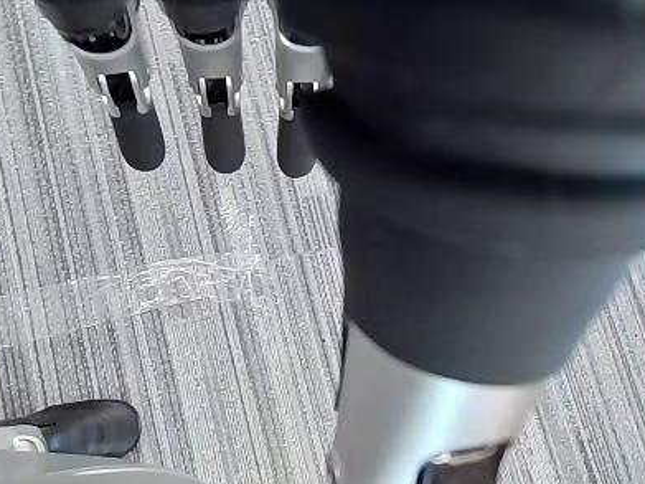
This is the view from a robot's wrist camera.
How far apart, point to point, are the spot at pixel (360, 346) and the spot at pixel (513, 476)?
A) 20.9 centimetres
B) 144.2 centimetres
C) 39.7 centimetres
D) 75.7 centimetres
D)
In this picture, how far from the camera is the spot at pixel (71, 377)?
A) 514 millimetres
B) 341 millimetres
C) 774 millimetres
A)
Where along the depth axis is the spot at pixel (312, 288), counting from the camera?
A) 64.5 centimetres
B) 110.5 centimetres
A)
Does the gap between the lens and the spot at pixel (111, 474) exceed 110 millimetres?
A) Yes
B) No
A)
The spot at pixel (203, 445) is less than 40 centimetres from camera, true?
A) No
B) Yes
A)
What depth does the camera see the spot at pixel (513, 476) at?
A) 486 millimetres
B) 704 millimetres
B)
